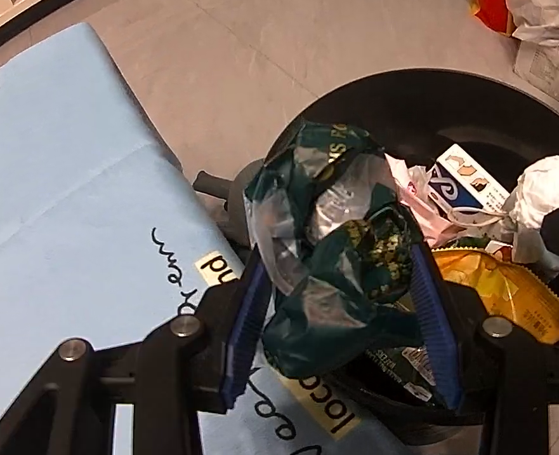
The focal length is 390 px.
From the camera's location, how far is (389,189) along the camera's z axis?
114 millimetres

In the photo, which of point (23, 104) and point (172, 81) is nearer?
point (23, 104)

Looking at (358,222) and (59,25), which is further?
(59,25)

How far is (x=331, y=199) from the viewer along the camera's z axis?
0.351 ft

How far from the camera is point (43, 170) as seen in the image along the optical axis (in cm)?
25.2

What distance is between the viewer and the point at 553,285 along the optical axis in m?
0.203

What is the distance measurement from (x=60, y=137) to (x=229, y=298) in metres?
0.248

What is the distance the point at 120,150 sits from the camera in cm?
24.9

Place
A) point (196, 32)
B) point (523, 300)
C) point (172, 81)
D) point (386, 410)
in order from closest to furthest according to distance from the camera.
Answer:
point (386, 410) < point (523, 300) < point (172, 81) < point (196, 32)

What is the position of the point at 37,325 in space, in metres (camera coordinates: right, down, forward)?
(-0.144, 0.063, 0.195)

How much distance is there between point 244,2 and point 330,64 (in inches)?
18.15

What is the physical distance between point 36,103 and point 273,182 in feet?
1.011

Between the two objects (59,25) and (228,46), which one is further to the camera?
(59,25)

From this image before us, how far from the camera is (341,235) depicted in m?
0.097

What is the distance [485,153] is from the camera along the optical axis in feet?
0.903

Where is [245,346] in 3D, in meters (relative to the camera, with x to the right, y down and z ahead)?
(-0.009, 0.028, 0.090)

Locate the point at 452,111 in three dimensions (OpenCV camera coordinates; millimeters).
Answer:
(129, -85, 262)

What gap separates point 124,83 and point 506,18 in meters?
1.045

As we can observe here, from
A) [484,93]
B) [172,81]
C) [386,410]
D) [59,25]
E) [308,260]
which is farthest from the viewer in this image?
[59,25]

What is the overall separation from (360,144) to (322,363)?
0.063 m

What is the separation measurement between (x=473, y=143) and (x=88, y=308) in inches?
11.58

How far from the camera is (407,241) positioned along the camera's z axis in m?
0.111

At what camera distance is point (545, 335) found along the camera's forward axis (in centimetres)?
19.0
